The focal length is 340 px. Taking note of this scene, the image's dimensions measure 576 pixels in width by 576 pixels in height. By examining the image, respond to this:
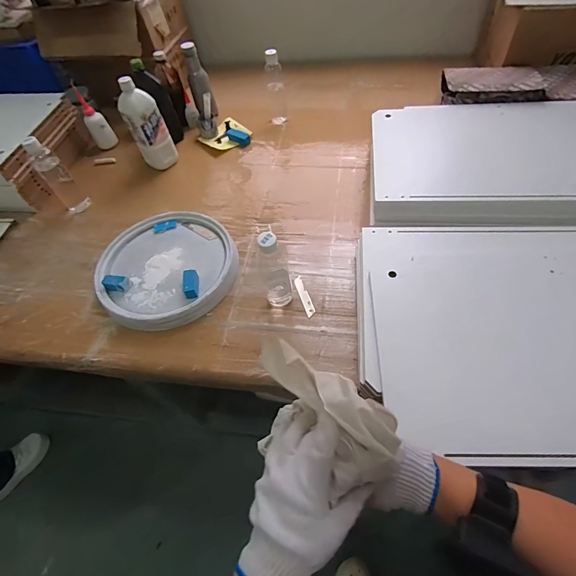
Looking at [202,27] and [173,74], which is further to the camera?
[202,27]

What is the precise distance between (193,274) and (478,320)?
59.7cm

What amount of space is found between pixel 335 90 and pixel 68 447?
5.819ft

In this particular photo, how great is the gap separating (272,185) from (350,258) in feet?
1.127

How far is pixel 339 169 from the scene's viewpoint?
0.959m

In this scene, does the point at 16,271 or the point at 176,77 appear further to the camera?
the point at 176,77

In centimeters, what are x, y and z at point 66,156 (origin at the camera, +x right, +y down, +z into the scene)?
(-64.5, -38.3, 105.6)

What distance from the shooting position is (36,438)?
1392 millimetres

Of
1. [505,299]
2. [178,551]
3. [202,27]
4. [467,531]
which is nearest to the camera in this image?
[467,531]

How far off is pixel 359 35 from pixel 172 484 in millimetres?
1881

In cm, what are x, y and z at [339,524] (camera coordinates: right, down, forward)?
(4.7, 21.2, 30.2)

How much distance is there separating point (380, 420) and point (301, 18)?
1.603 m

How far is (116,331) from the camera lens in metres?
0.719

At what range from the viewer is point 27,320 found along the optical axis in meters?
0.765

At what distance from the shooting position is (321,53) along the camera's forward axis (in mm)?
1462

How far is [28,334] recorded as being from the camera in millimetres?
745

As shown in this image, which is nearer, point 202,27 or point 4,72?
point 4,72

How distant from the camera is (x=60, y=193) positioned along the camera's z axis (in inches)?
36.44

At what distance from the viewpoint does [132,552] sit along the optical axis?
45.09 inches

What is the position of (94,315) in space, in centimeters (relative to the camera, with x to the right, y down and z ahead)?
(-40.6, 6.0, 75.0)

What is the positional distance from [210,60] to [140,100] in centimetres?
77.8

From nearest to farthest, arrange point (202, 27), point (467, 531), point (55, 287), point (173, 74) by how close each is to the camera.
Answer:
point (467, 531) < point (55, 287) < point (173, 74) < point (202, 27)

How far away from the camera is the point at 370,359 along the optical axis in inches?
21.13
